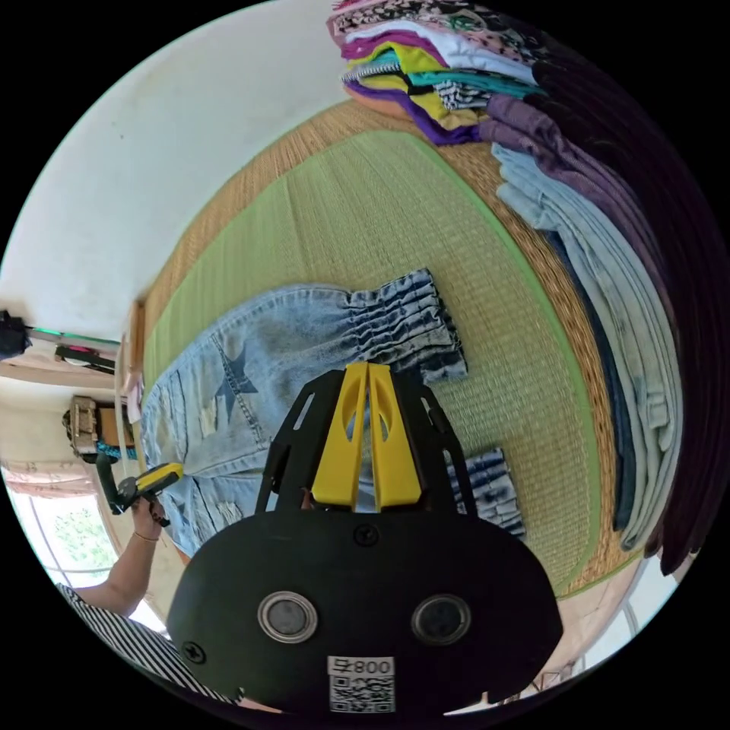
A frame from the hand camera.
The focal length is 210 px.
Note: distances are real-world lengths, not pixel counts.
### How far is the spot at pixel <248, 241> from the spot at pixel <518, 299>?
35.0 centimeters.

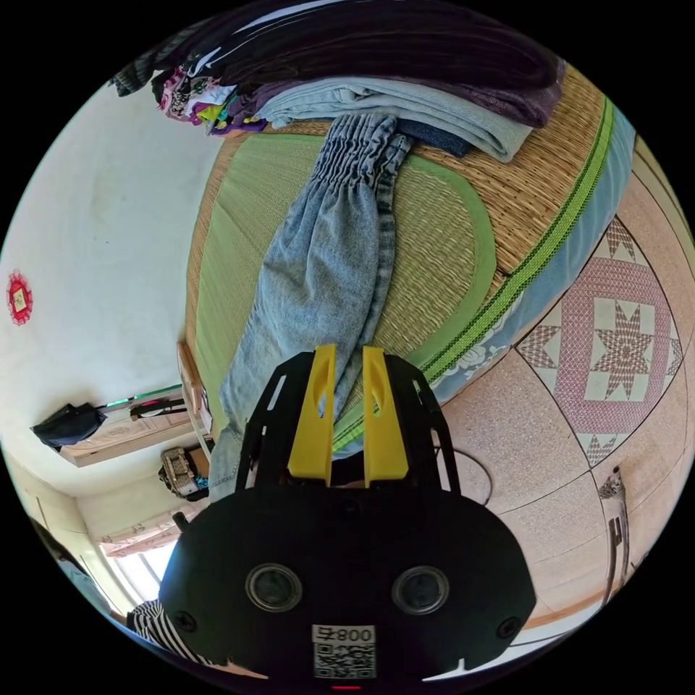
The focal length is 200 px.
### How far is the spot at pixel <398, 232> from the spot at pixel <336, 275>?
6.1 centimeters.

